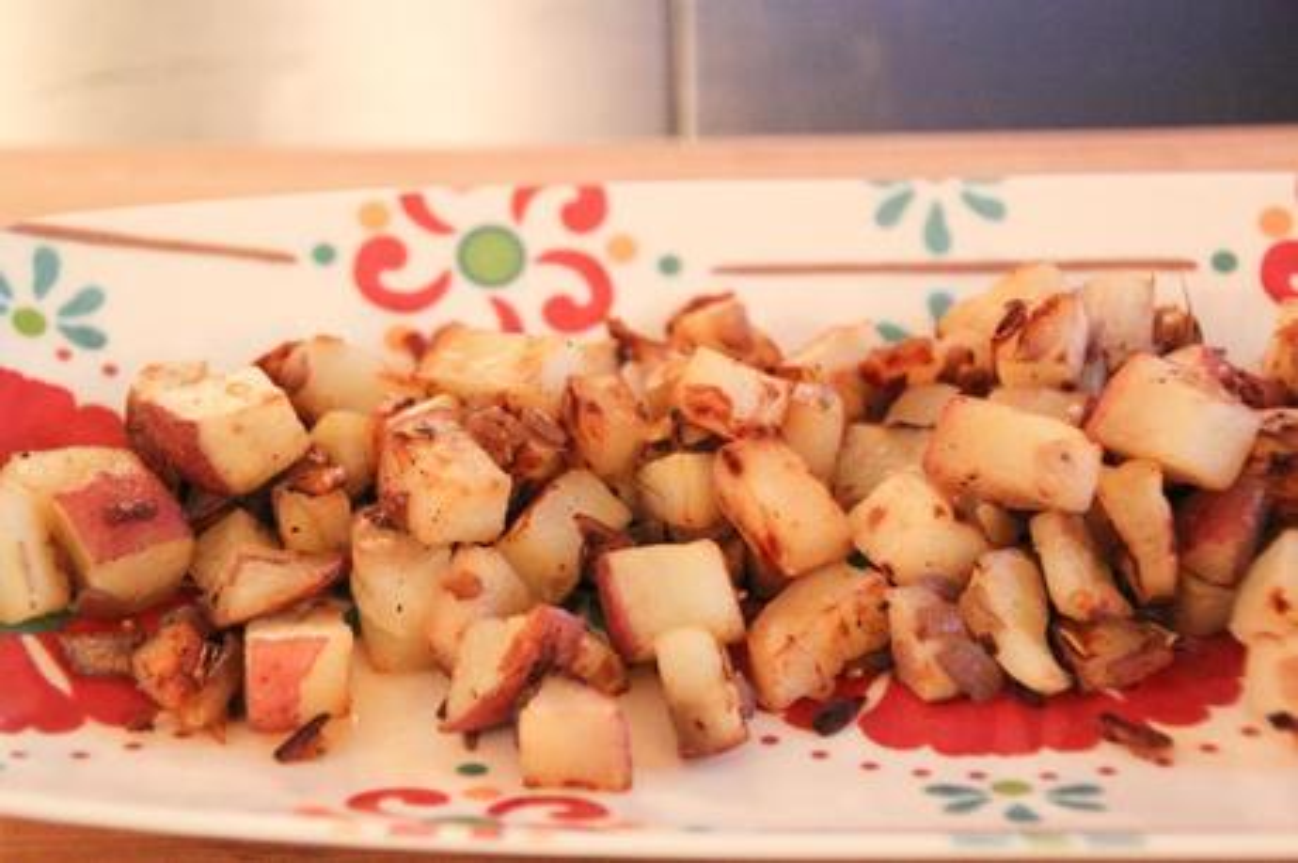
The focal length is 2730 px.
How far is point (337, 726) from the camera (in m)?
0.37
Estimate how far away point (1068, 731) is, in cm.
36.7
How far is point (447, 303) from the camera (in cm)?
45.9
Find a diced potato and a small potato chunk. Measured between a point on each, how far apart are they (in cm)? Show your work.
Diced potato: at (218, 427), depth ≈ 39.4 cm
Small potato chunk: at (509, 368), depth ≈ 41.5 cm
Gap in the image plane ≈ 4.2 cm
Depth gap = 41.5 − 39.4 = 2.1 cm
Distance = √(gap in the image plane² + depth gap²) = √(4.2² + 2.1²) = 4.7 cm
